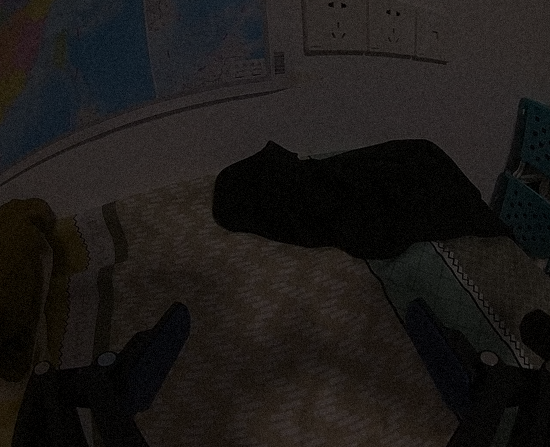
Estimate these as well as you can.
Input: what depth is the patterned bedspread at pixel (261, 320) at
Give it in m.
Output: 0.221 metres.
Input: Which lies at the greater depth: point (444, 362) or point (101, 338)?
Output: Point (101, 338).
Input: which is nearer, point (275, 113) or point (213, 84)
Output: Point (213, 84).
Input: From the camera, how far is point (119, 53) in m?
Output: 0.215 metres.
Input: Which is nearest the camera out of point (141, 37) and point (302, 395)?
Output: Point (302, 395).
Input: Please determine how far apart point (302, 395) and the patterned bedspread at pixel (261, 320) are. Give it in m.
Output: 0.076 metres.
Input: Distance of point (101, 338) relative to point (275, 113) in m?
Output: 0.328 metres.
